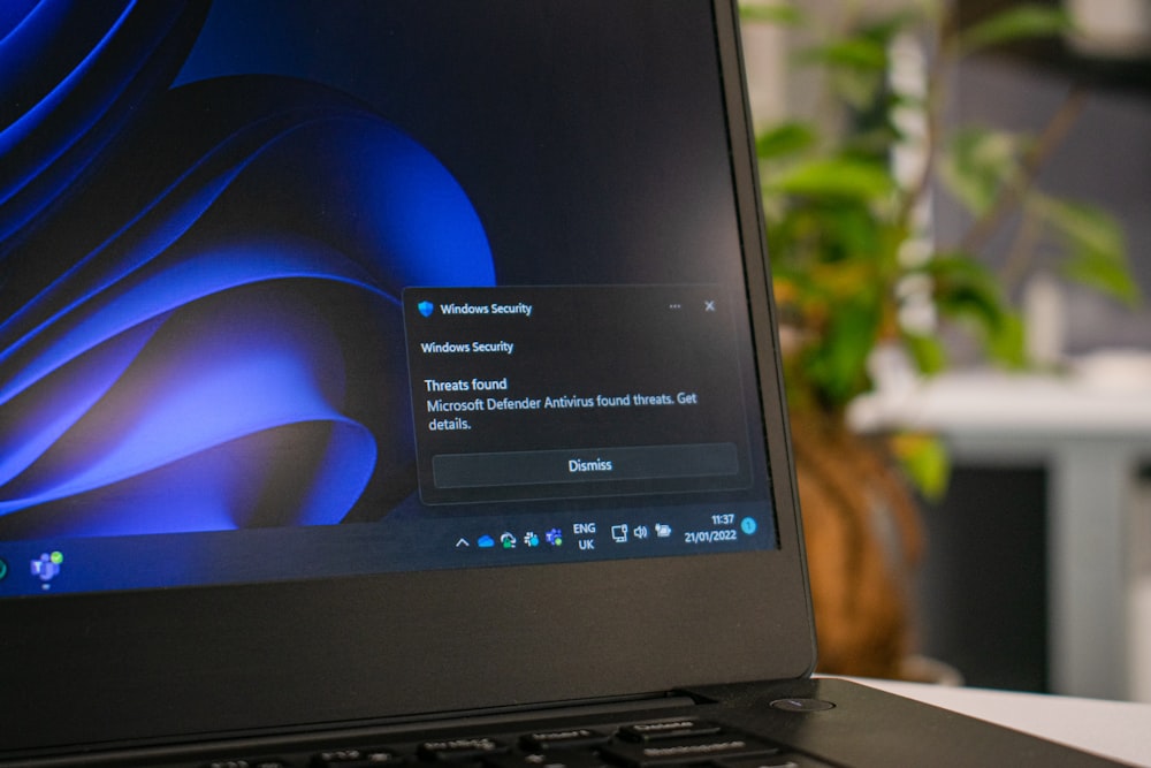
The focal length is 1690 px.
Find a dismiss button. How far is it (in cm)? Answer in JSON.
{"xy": [584, 465], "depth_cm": 30.1}
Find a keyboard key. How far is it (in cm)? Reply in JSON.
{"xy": [668, 730], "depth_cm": 26.7}
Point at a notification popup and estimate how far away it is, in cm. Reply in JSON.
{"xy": [573, 393], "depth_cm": 30.3}
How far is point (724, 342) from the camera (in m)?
0.316
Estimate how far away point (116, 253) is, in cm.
28.1
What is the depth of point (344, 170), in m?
0.298
